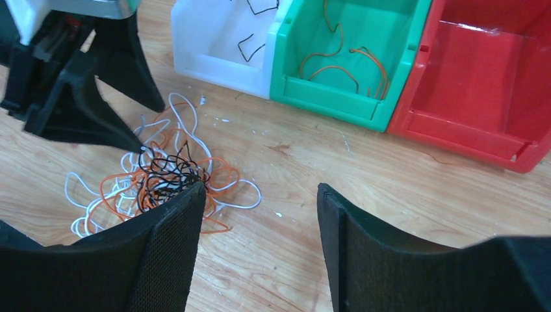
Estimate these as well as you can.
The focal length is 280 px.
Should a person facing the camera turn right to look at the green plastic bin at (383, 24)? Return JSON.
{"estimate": "no"}
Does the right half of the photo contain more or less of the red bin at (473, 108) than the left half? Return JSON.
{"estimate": "more"}
